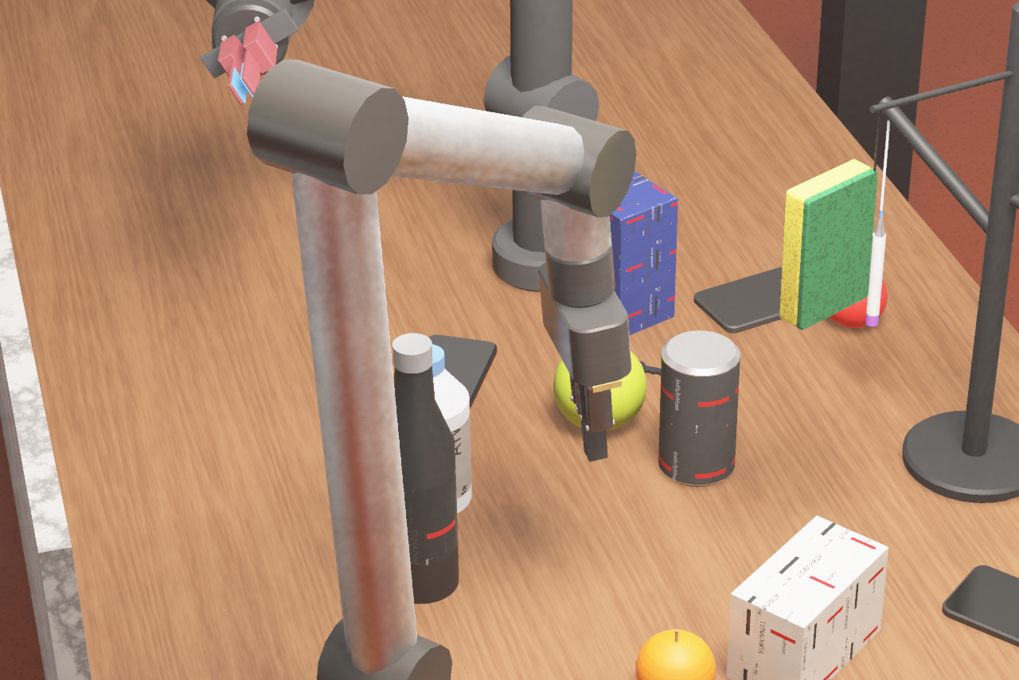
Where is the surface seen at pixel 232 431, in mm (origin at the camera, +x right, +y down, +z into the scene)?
(-246, 81, 2094)

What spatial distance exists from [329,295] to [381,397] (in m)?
0.089

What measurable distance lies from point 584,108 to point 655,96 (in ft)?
1.403

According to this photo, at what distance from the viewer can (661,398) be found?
199.2 cm

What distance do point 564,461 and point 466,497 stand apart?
10.4 cm

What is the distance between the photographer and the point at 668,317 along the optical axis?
2.234m

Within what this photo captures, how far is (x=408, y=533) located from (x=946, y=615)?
0.432 meters

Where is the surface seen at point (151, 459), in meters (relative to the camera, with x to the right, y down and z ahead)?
(-0.313, 0.104, 2.060)

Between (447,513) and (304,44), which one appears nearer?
(447,513)

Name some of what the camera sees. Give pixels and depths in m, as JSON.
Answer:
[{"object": "bottle", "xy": [426, 472], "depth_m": 1.821}, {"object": "marker", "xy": [876, 273], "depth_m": 2.049}]

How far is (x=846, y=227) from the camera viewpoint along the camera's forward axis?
5.830 ft

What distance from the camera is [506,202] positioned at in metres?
2.423

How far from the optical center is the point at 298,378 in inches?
85.08

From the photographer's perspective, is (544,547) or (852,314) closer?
(544,547)

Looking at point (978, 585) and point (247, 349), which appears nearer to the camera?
point (978, 585)

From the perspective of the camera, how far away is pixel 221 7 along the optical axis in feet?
6.811

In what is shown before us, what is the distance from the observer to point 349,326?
144.9 centimetres

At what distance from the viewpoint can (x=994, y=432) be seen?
2053mm
